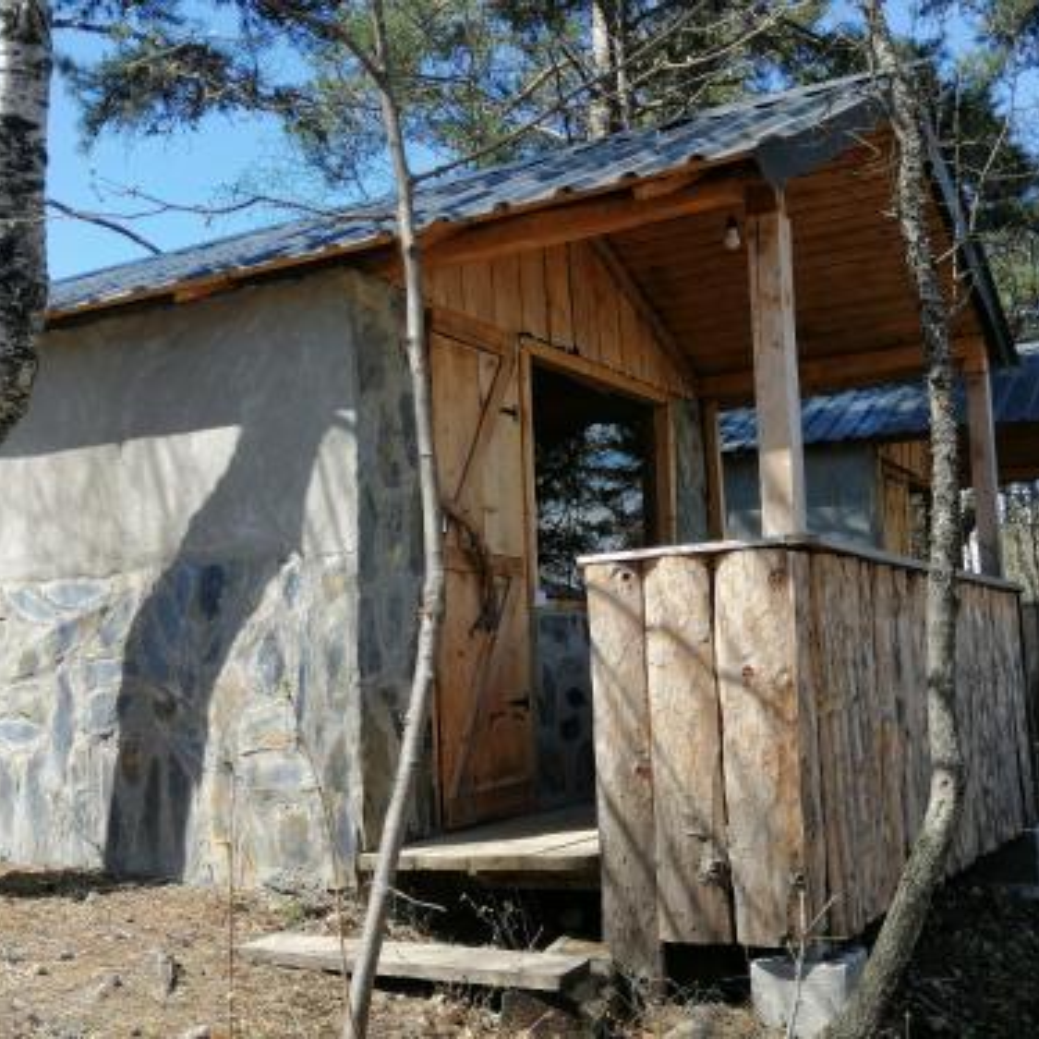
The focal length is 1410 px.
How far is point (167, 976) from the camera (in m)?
5.01
